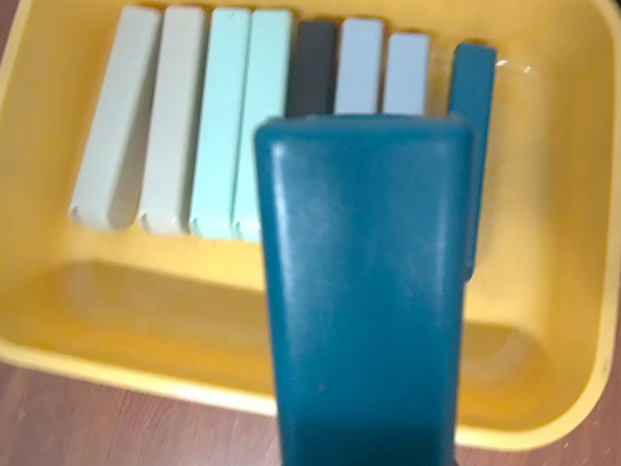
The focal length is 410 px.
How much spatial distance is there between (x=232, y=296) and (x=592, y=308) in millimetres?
221

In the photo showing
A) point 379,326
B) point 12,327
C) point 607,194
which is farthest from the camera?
point 12,327

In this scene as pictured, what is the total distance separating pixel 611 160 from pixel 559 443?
0.172 meters

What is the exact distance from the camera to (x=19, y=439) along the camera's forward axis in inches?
11.94

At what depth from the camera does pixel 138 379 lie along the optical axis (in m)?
0.222

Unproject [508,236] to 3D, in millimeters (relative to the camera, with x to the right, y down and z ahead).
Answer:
(138, 2, 268)

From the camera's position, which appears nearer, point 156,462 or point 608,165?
point 608,165

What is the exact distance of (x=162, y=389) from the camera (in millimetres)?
218

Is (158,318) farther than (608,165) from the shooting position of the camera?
Yes

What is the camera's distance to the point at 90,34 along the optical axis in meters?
0.313

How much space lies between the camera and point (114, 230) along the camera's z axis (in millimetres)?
297

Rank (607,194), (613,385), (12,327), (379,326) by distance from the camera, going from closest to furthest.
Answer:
1. (379,326)
2. (607,194)
3. (613,385)
4. (12,327)

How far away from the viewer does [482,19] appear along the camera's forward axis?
24.8 centimetres

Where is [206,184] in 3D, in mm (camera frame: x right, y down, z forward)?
(-62, -28, 274)

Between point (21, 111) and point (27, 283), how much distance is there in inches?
4.01

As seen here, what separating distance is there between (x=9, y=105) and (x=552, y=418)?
0.348m

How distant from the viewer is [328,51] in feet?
0.900

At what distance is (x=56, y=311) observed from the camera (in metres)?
0.310

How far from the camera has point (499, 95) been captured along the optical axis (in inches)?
11.09

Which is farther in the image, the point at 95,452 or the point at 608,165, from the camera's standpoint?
the point at 95,452

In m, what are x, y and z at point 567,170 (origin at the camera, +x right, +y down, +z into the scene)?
(0.161, -0.036, 0.236)

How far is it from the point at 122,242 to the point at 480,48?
0.881 ft

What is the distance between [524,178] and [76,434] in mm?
343
